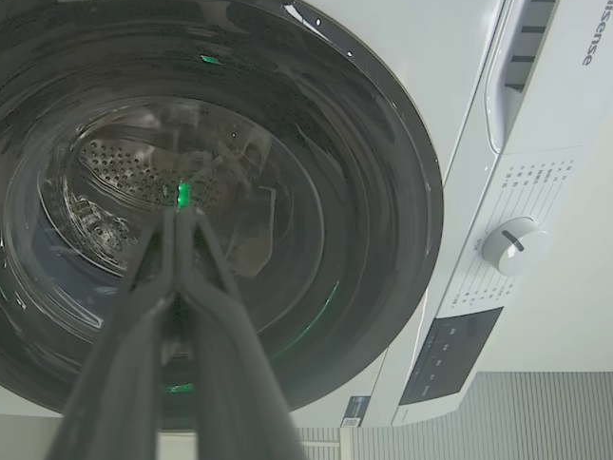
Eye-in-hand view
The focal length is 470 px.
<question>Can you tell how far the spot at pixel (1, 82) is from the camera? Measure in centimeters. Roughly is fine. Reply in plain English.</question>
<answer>Depth: 29 centimeters.</answer>
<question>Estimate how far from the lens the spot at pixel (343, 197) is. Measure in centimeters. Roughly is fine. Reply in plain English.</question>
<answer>42 centimeters or so.</answer>
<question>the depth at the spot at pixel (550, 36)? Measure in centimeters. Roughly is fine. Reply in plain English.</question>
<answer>The spot at pixel (550, 36) sits about 40 centimeters away.</answer>
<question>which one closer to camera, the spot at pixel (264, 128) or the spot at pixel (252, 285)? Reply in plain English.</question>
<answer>That's the spot at pixel (264, 128).</answer>
